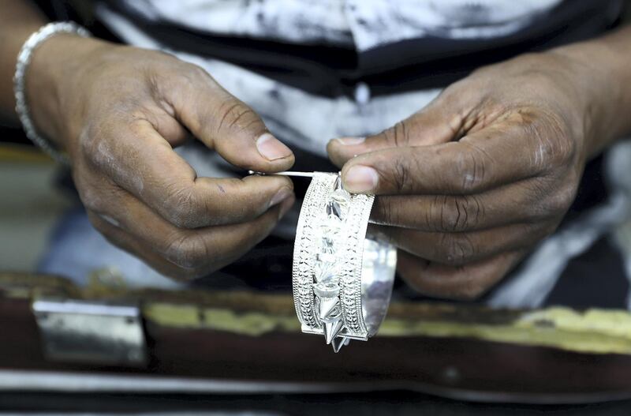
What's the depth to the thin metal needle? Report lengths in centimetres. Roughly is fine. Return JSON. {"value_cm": 38}
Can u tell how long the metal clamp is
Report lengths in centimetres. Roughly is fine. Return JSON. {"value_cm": 5}
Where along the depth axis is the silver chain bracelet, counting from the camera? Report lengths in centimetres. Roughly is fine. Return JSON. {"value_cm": 45}
